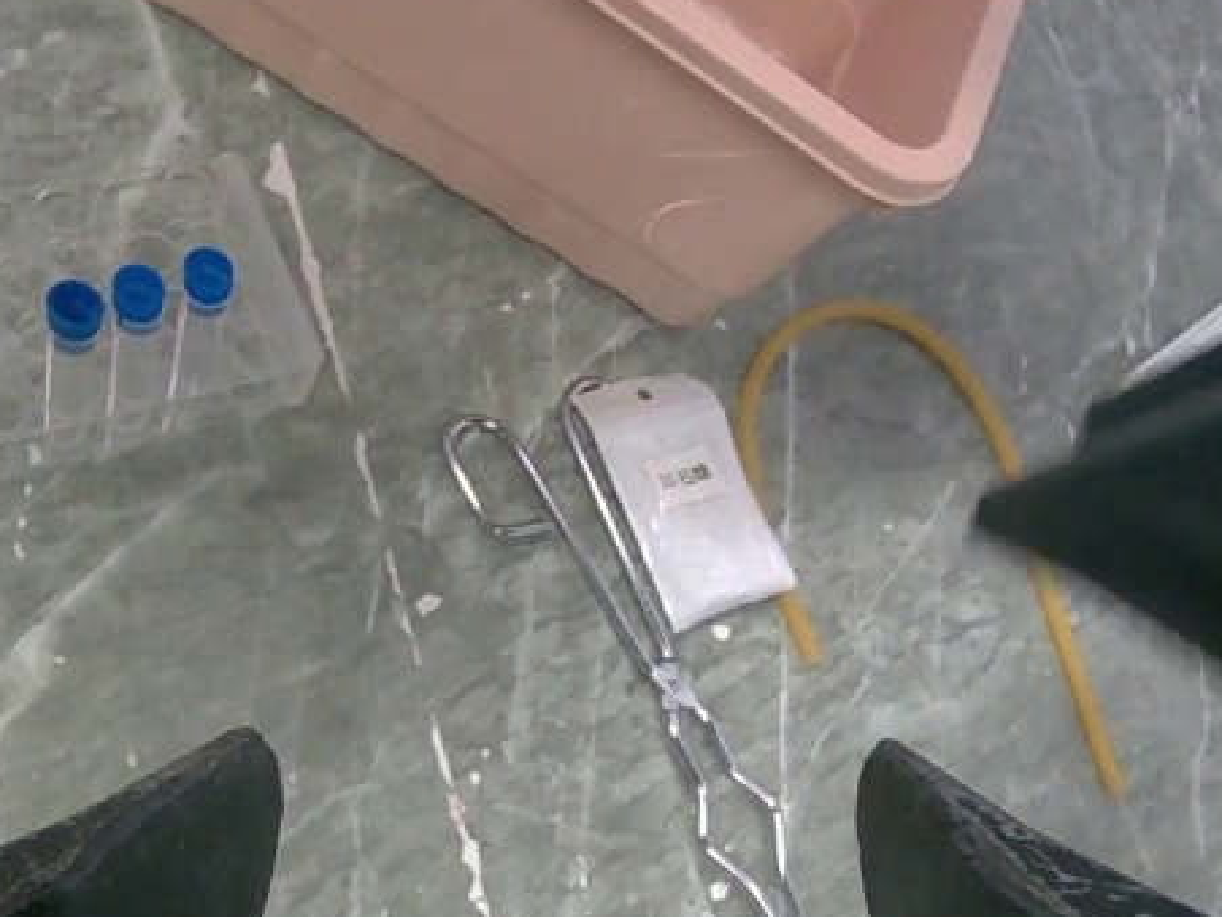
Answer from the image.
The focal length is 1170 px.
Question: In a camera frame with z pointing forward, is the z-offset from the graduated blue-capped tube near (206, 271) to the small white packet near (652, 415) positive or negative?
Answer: positive

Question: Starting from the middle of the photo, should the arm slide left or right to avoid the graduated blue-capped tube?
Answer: right

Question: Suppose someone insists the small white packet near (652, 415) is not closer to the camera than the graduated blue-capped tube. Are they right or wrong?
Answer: right

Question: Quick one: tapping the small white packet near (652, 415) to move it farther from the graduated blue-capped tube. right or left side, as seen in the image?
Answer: left

